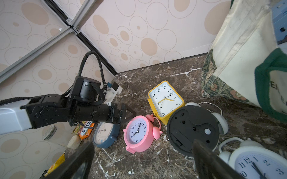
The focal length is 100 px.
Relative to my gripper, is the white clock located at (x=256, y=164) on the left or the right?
right

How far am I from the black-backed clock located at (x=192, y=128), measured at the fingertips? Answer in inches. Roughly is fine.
8 in

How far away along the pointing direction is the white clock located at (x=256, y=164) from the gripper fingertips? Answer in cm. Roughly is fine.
4 cm

